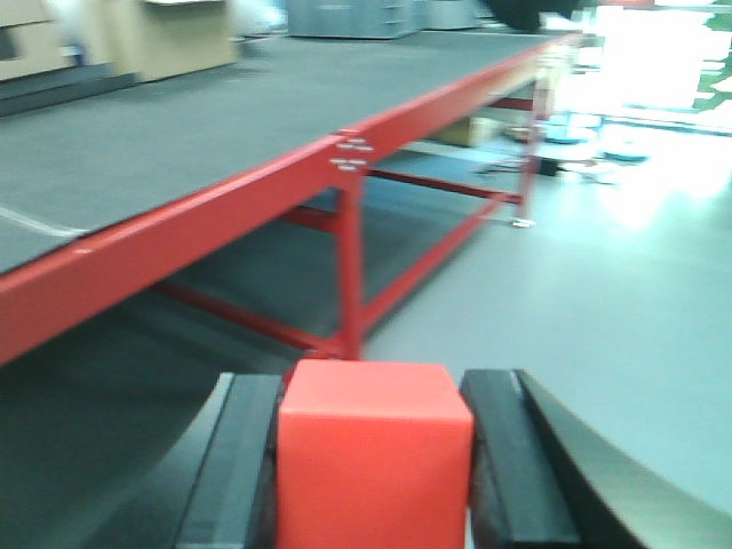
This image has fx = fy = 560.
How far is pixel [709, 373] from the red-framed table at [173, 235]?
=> The distance of pixel [709, 373] from the red-framed table at [173, 235] is about 5.1 feet.
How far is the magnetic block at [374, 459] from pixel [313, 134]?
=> The distance of the magnetic block at [374, 459] from pixel [313, 134] is about 3.9 feet.
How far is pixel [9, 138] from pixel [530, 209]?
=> The distance of pixel [9, 138] from pixel [530, 209] is about 7.1 feet.
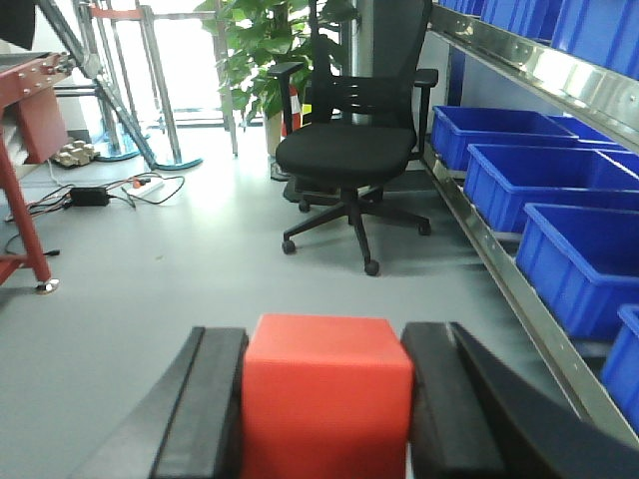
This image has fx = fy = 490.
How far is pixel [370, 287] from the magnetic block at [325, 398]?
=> The distance of pixel [370, 287] from the magnetic block at [325, 398] is about 5.8 feet.
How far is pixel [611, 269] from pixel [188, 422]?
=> The distance of pixel [611, 269] from pixel [188, 422] is about 4.7 feet.
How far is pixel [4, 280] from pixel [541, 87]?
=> The distance of pixel [4, 280] from pixel [541, 87] is about 6.1 feet.
